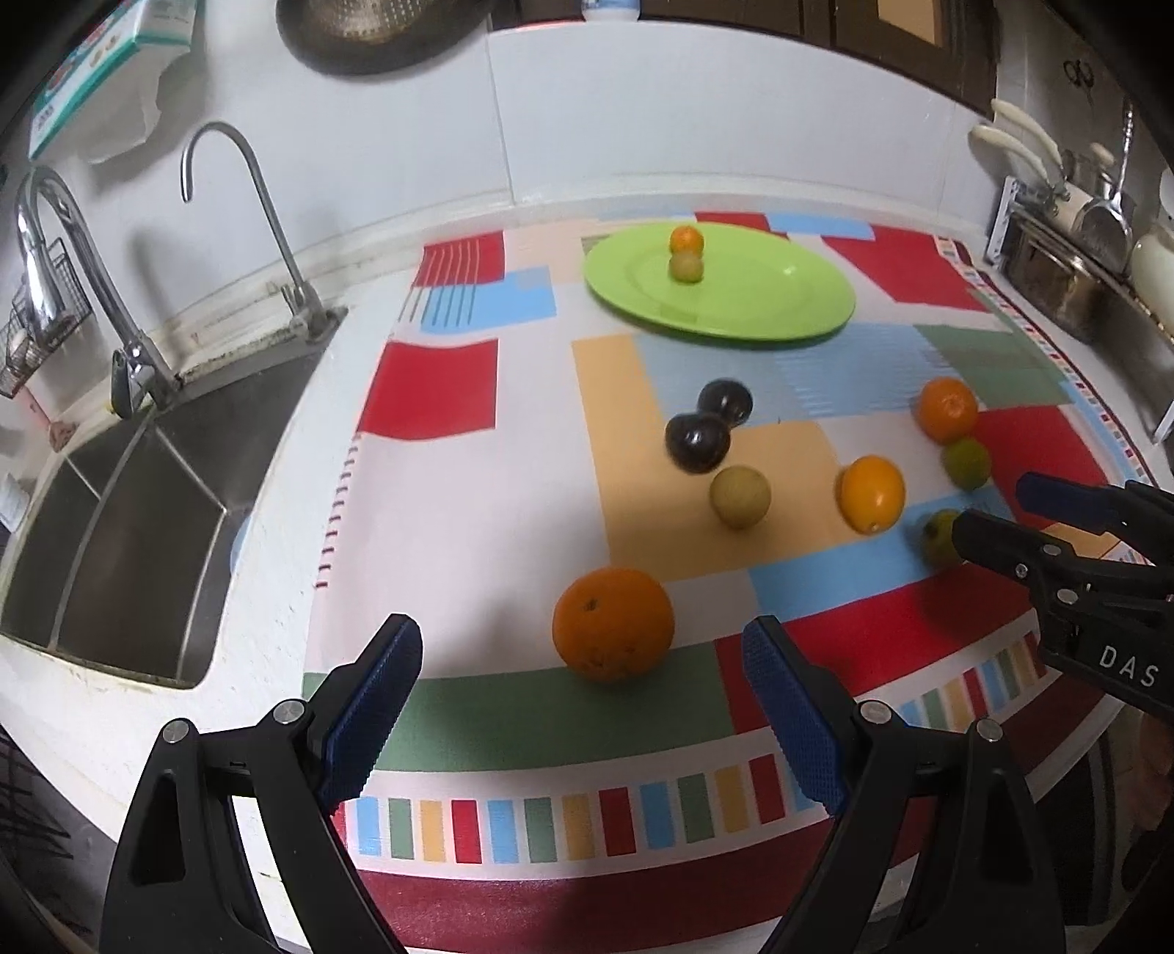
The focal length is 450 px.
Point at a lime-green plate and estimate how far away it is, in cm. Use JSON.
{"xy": [764, 289], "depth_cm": 31.5}
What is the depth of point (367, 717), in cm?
7.6
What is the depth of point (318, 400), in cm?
29.0
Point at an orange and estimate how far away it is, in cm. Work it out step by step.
Position in the image: (613, 627)
Opposite edges: (553, 639), (672, 607)
Span in the image = √((672 − 553)² + (639 − 607)²) = 123 px
Physical span ≈ 4.0 cm
Distance from the camera = focal length × physical span / span in the image = 450 × 4.0 / 123 = 14.6 cm
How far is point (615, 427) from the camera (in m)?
0.237
